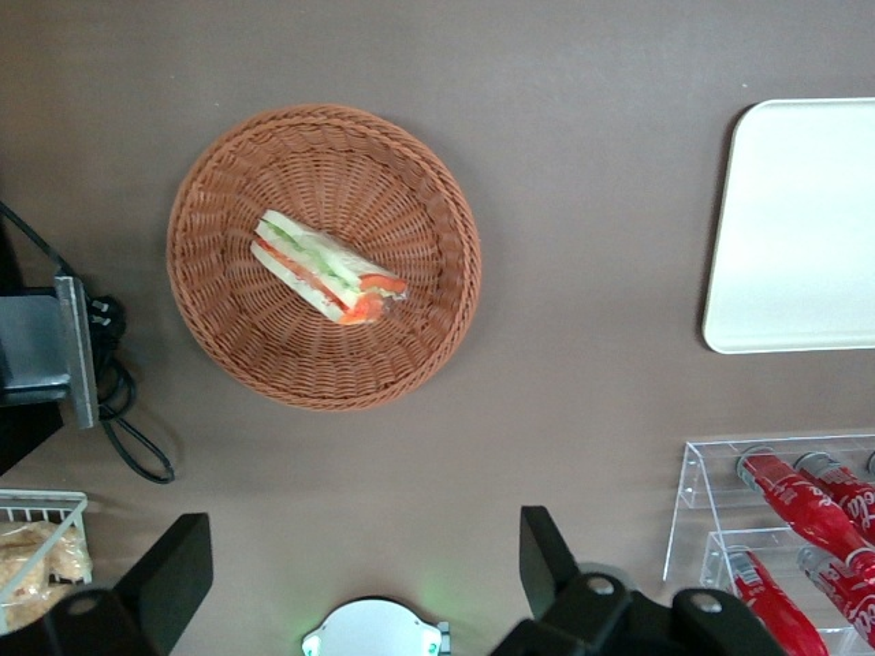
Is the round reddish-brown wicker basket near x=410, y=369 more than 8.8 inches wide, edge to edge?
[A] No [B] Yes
[B] Yes
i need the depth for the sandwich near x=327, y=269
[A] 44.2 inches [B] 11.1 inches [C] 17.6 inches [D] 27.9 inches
[C] 17.6 inches
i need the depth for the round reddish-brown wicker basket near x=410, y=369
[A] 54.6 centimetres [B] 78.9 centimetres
[A] 54.6 centimetres
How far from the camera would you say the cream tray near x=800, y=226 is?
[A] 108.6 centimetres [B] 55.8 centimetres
[B] 55.8 centimetres
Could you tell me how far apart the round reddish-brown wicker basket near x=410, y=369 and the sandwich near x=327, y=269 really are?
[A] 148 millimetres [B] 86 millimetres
[A] 148 millimetres
